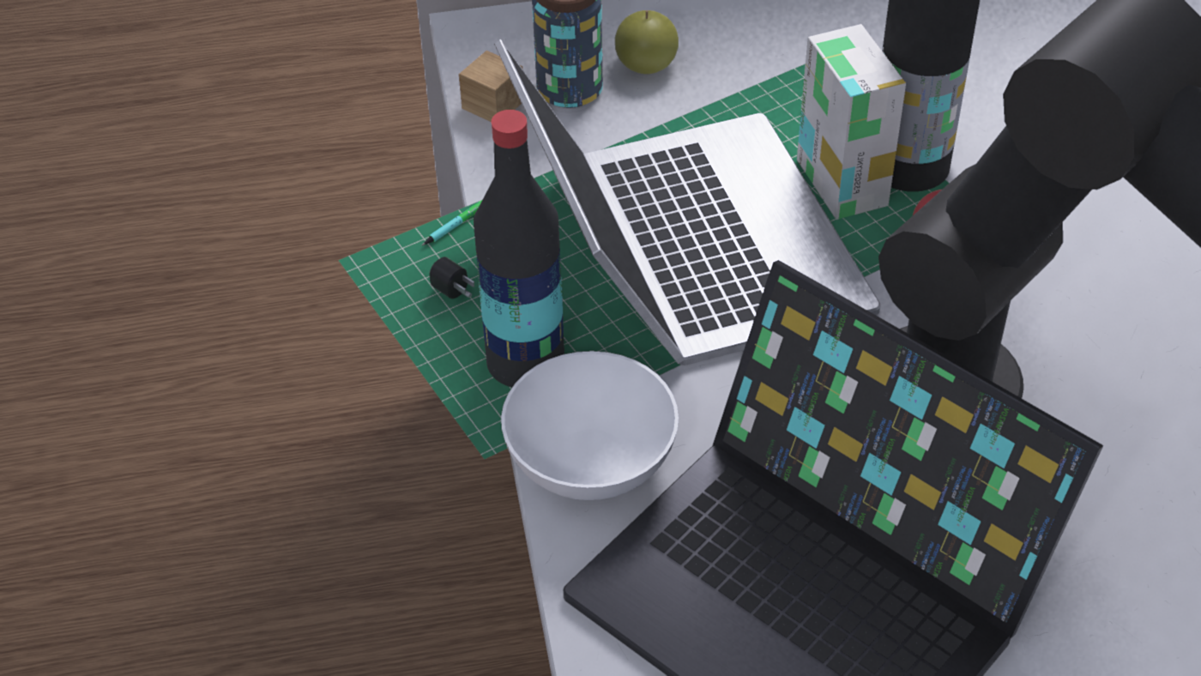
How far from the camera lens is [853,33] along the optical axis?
1764mm

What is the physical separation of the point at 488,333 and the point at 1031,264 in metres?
0.50

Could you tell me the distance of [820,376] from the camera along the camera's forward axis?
150.9 cm

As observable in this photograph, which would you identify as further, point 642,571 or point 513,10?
point 513,10

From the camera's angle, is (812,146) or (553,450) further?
(812,146)

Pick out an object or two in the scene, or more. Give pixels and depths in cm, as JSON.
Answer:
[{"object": "bowl", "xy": [589, 424], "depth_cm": 163.1}, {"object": "box", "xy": [849, 120], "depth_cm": 172.0}]

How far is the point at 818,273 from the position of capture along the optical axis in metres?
1.75

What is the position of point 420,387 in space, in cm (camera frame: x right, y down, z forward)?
(-26.9, 7.4, 261.7)

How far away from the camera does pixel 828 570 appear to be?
1.51 meters

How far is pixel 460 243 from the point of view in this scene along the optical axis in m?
1.80

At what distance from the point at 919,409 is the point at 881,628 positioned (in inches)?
7.35

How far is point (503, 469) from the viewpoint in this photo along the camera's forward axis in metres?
2.51

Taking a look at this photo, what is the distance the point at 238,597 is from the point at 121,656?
0.554 ft

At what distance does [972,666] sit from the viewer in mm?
1440

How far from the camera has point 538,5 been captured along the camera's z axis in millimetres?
1862

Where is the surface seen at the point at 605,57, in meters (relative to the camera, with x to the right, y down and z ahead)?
(0.005, -0.322, 2.006)

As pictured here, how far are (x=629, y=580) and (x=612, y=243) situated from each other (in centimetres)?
33.2

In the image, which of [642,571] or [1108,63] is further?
[642,571]
